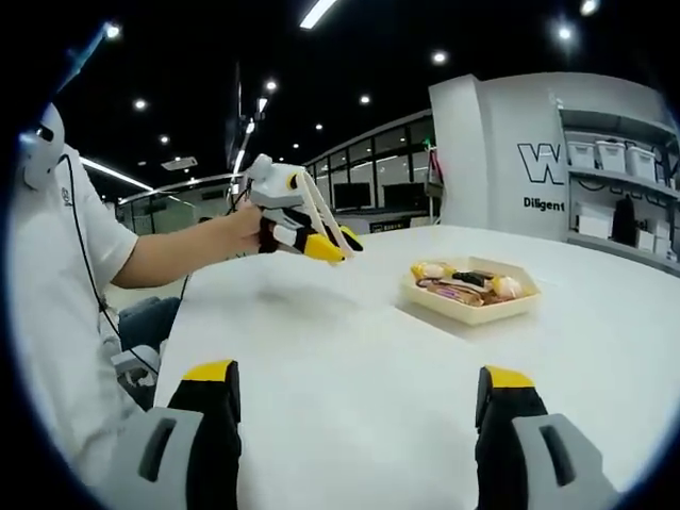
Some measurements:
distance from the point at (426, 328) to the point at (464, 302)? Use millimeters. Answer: 57 millimeters
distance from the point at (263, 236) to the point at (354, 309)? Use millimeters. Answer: 181 millimeters
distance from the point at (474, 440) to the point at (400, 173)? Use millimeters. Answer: 4105 millimeters
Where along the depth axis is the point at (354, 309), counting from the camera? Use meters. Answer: 0.295 meters
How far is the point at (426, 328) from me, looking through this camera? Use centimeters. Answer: 22.8 centimeters
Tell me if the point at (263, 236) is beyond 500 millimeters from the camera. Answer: no
